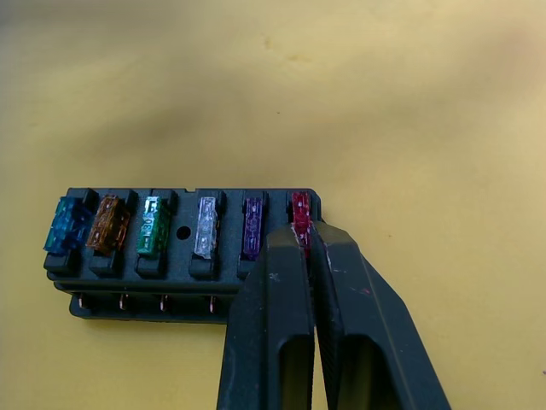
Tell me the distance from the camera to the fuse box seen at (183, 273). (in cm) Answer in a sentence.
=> It's about 10.6 cm away.
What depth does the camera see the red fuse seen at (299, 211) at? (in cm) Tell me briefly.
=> Roughly 10.8 cm from the viewpoint.
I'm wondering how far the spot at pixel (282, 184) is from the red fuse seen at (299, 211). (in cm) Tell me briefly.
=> Around 3.6 cm, point to point.
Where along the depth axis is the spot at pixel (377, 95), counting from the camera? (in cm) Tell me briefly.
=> 16.2 cm or so.
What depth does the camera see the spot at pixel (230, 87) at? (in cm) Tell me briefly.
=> Approximately 16.9 cm.
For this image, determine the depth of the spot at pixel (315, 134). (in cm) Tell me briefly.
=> About 15.4 cm from the camera.
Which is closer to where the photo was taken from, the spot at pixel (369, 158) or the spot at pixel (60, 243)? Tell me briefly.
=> The spot at pixel (60, 243).
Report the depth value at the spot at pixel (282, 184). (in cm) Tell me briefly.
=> About 14.3 cm from the camera.
